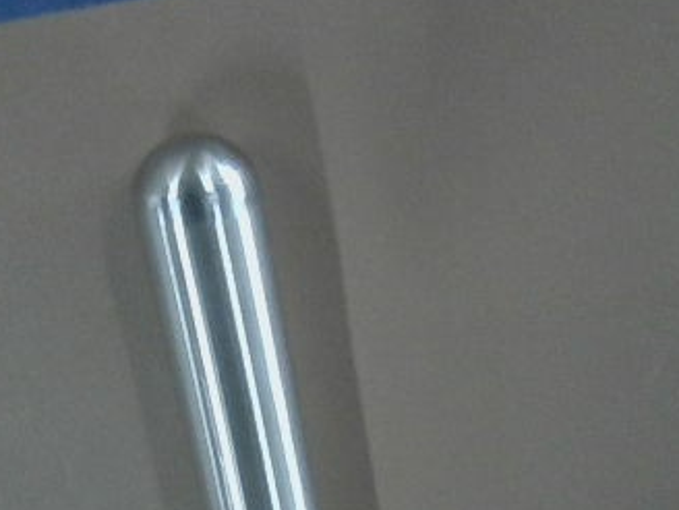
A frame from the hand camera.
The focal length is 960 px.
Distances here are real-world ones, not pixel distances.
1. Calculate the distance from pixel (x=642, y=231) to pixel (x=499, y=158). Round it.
The Euclidean distance from pixel (x=642, y=231) to pixel (x=499, y=158) measures 0.03 m.
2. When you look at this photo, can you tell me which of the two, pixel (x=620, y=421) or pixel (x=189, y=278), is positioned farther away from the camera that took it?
From the camera's viewpoint, the farther of pixel (x=620, y=421) and pixel (x=189, y=278) is pixel (x=620, y=421).
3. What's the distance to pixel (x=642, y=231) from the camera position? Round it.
Relative to the camera, pixel (x=642, y=231) sits at a depth of 0.21 m.
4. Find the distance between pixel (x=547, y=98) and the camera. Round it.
The camera sees pixel (x=547, y=98) at a depth of 0.19 m.
